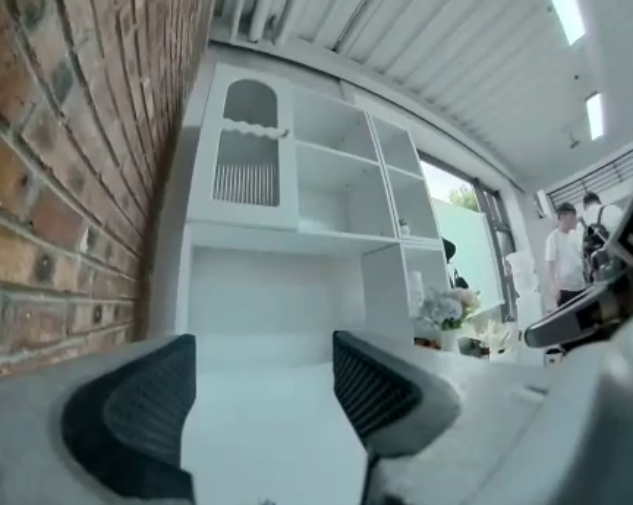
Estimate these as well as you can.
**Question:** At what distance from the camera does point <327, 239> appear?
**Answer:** The camera sees point <327, 239> at a depth of 693 millimetres.

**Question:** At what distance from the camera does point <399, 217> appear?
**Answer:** The camera sees point <399, 217> at a depth of 1123 millimetres.

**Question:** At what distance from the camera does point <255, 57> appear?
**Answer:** The camera sees point <255, 57> at a depth of 1158 millimetres.

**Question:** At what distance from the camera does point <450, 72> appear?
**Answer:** The camera sees point <450, 72> at a depth of 1614 millimetres.

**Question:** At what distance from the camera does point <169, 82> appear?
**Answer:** The camera sees point <169, 82> at a depth of 449 millimetres.

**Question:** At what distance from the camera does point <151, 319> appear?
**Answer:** The camera sees point <151, 319> at a depth of 631 millimetres.

